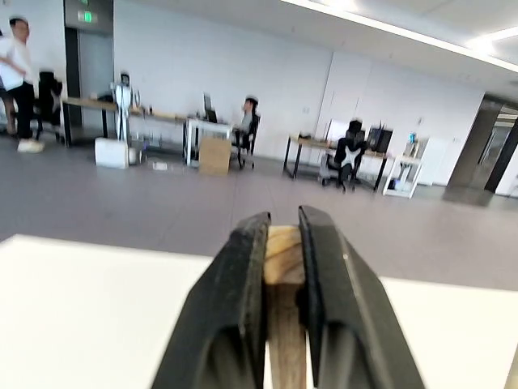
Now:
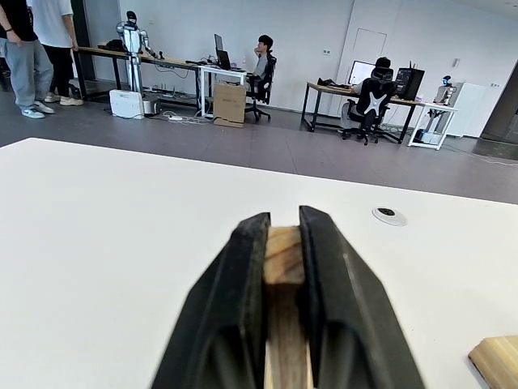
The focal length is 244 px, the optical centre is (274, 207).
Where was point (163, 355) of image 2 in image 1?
on the gripper
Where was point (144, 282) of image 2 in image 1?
out of view
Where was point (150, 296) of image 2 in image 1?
out of view
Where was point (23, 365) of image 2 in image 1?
out of view
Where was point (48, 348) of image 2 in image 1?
out of view
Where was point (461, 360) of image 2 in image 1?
out of view
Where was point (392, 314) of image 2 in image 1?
on the gripper
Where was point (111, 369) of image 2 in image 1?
out of view
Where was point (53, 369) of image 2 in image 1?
out of view
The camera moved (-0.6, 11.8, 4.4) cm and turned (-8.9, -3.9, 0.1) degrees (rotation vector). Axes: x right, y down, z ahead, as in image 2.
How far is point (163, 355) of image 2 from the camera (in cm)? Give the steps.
Match in image 1: it moves with the camera, so can't triangulate
Depth ≈ 5.2 cm
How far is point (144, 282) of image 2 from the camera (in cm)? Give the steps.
Match in image 1: out of view, so can't triangulate
Depth ≈ 25.6 cm
